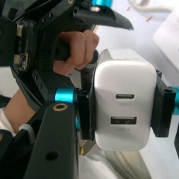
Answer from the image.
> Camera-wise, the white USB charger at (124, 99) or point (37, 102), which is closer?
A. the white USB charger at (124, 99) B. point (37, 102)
A
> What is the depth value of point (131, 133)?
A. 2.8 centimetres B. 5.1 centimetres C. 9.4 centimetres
C
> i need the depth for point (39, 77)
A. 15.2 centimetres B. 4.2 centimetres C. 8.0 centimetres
A
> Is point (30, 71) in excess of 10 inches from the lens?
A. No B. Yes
A
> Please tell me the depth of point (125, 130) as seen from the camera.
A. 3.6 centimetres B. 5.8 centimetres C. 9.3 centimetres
C
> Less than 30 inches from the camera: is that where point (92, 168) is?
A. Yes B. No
A
